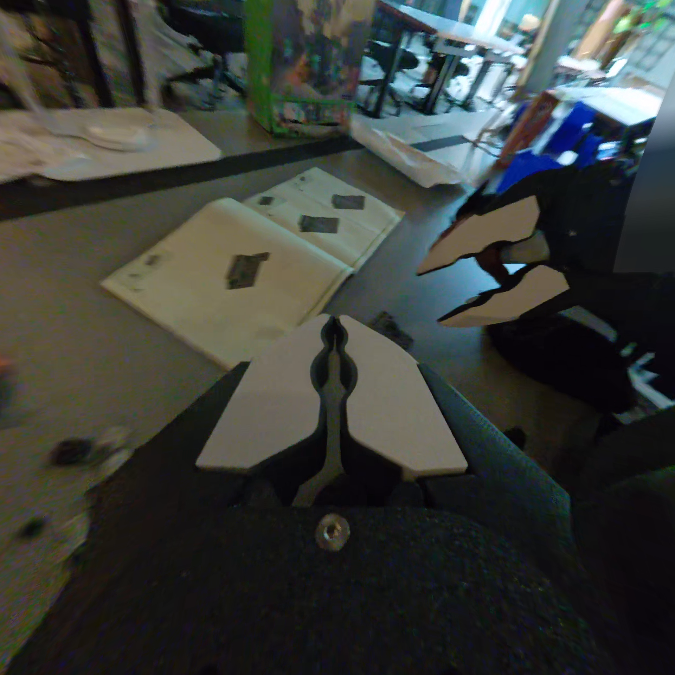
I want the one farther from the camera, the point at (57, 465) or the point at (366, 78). The point at (366, 78).
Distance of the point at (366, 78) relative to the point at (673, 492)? 440.6 centimetres.
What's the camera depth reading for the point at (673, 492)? 17.5 centimetres.
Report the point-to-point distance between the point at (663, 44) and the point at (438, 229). 686.2 centimetres.
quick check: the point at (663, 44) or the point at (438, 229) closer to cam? The point at (438, 229).
